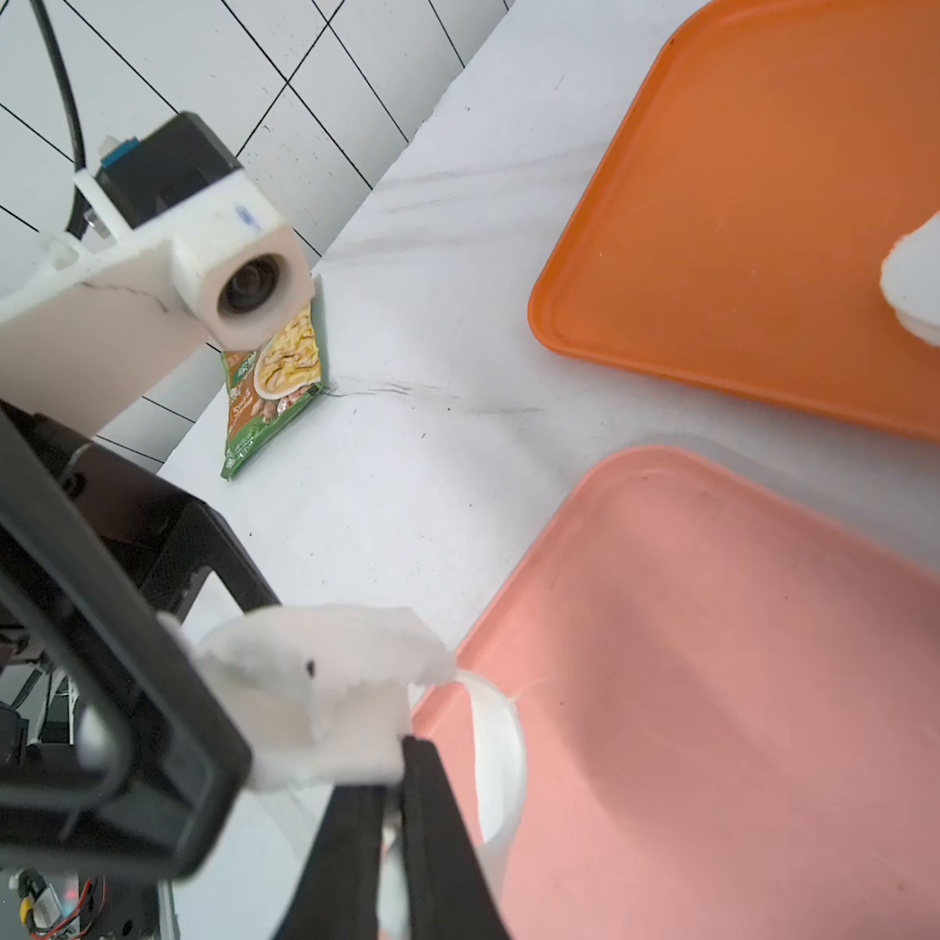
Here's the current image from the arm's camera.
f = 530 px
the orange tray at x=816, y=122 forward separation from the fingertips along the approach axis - 10 in
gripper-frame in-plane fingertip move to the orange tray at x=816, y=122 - 8 in to the right; 5 in up
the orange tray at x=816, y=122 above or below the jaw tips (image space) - above
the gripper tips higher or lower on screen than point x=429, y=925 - higher
